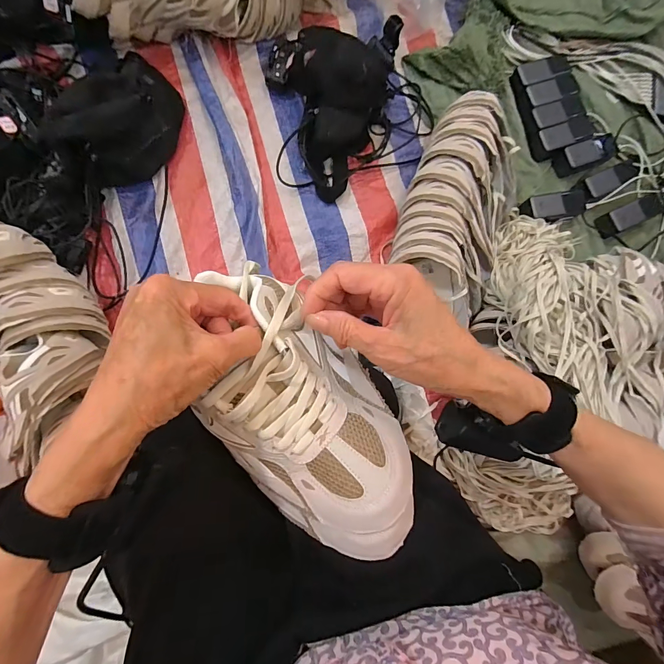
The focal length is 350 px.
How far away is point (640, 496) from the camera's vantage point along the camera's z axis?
0.235 m

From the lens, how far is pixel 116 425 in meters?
0.186

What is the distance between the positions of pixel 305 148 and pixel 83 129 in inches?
15.34

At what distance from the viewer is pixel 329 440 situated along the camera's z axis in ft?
0.900

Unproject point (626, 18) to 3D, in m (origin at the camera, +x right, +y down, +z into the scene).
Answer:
(0.661, -0.704, 0.788)

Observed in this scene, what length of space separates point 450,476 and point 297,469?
0.518 m

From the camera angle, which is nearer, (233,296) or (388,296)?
(388,296)

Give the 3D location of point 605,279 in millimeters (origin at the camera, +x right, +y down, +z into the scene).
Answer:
(492, -94, 631)

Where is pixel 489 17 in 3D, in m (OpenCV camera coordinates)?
(0.348, -0.693, 0.773)

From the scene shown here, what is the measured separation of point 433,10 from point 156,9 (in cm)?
56.8

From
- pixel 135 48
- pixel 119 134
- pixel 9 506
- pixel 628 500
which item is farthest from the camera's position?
pixel 135 48

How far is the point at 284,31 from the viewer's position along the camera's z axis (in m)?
0.768

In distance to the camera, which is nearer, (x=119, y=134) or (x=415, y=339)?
(x=415, y=339)

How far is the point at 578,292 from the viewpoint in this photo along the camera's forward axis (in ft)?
2.114

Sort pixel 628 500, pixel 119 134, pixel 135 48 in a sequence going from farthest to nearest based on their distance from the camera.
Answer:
pixel 135 48 → pixel 119 134 → pixel 628 500

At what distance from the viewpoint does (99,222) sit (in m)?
0.719

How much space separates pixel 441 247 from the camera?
62.6 centimetres

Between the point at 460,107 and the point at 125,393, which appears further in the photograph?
the point at 460,107

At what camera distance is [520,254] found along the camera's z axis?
683 millimetres

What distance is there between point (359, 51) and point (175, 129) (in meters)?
0.414

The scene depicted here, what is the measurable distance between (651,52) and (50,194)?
1.338 meters

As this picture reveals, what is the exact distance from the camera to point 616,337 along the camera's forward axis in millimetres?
600

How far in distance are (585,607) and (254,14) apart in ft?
4.651
